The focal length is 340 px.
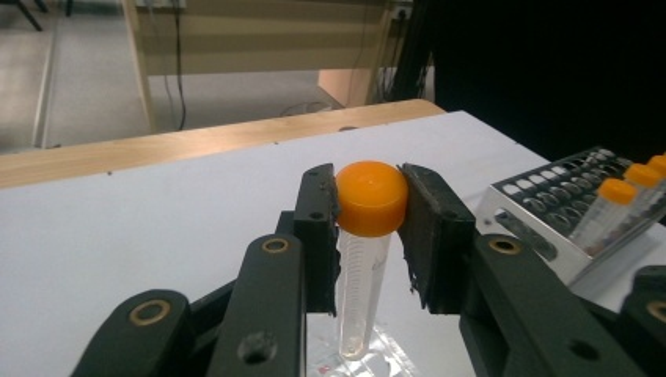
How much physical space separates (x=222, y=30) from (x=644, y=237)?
149.0 centimetres

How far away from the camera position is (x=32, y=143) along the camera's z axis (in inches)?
57.73

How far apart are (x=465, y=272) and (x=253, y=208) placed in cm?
30.8

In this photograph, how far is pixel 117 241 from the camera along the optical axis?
302mm

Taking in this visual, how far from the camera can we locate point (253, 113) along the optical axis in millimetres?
1960

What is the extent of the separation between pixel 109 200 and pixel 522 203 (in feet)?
1.315

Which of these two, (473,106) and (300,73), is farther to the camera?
(300,73)

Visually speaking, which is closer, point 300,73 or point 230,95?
point 230,95

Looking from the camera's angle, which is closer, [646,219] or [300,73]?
[646,219]

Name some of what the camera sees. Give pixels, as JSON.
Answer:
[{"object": "clear plastic tube", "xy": [362, 266]}]

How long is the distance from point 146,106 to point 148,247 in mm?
1440

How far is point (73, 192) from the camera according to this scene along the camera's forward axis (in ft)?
1.115

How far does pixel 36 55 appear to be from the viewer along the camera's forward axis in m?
2.198

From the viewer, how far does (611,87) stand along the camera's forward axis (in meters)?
0.927

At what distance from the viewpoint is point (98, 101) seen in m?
1.849

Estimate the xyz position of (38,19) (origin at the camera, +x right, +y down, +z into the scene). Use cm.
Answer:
(-237.2, -136.4, 273.6)

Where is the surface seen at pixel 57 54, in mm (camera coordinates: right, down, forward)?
(-1843, -901, 2265)

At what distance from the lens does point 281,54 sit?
159.2 cm
